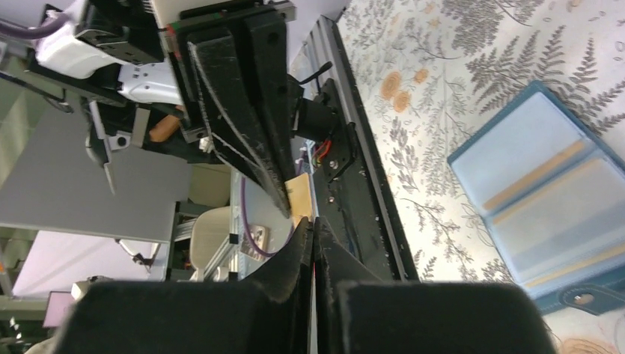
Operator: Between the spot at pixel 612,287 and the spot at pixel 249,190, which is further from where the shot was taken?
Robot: The spot at pixel 249,190
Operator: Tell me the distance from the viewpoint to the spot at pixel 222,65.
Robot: Roughly 17.4 centimetres
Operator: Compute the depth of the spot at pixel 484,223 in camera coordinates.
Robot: Roughly 27.7 centimetres
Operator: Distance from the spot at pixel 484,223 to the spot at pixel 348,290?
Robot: Roughly 28.5 centimetres
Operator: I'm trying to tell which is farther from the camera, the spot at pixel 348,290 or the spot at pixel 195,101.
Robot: The spot at pixel 195,101
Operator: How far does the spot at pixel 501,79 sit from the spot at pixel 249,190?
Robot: Roughly 68.2 centimetres
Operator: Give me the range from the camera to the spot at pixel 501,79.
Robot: Roughly 30.1 centimetres
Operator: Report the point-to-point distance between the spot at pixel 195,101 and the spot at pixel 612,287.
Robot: Roughly 28.9 centimetres
